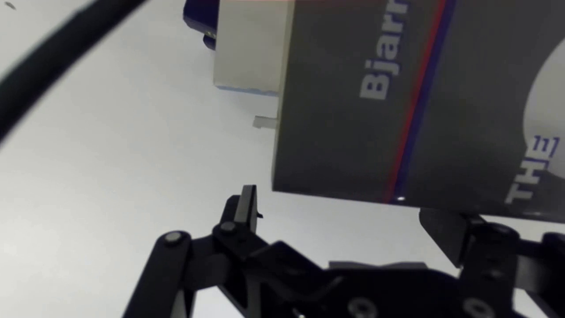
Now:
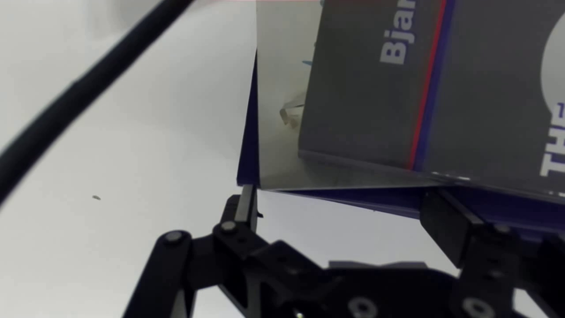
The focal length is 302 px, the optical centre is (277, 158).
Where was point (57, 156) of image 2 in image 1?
out of view
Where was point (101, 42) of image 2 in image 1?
out of view
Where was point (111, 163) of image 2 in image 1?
out of view
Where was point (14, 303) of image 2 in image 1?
out of view
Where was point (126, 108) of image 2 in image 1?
out of view
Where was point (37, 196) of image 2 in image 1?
out of view
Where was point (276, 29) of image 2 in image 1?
out of view
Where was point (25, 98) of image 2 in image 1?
out of view
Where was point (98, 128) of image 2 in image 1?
out of view
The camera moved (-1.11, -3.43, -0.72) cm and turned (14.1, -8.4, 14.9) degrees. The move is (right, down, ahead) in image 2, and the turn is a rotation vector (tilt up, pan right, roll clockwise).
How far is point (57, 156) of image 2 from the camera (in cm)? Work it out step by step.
Same point in image 1: out of view, so can't triangulate
Estimated depth ≈ 25.0 cm
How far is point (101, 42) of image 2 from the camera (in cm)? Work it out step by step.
Same point in image 1: out of view, so can't triangulate
Estimated depth ≈ 25.2 cm
